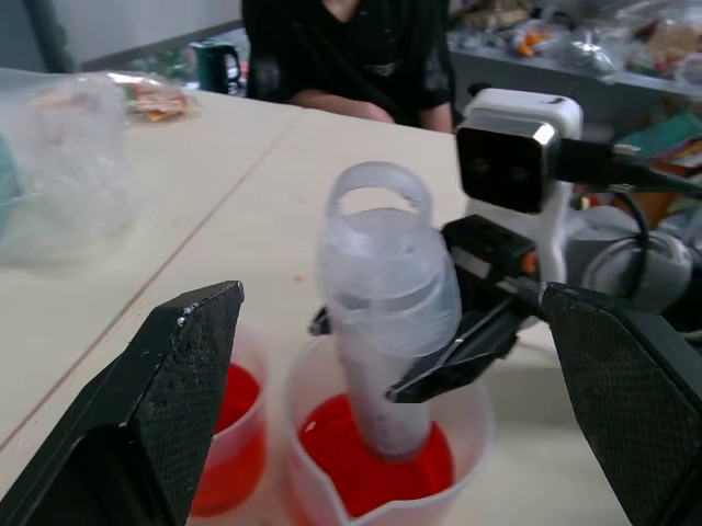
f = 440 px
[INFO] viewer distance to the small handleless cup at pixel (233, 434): 19.1cm
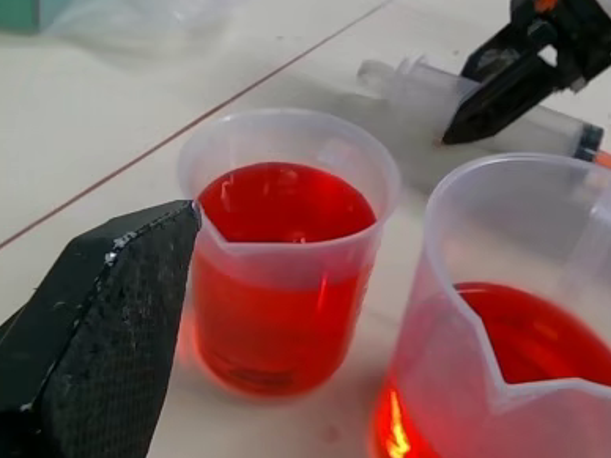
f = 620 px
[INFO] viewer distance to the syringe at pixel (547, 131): 35.3cm
